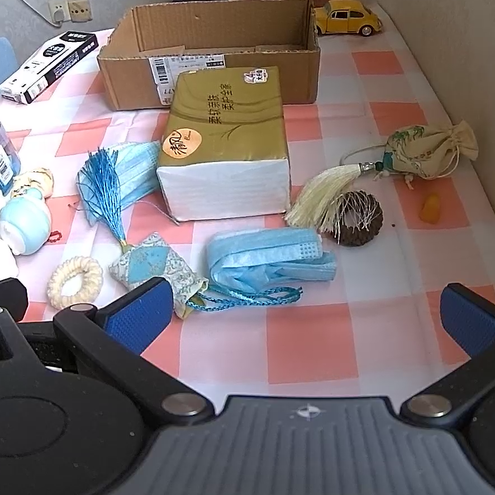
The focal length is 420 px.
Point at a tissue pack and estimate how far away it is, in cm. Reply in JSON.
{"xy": [225, 146], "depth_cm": 29.2}
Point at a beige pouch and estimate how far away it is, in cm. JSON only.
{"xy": [429, 148], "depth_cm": 34.9}
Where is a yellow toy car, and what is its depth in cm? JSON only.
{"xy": [348, 17], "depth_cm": 53.0}
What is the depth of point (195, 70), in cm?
38.3
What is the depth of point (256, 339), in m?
0.25
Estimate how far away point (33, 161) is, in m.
0.37
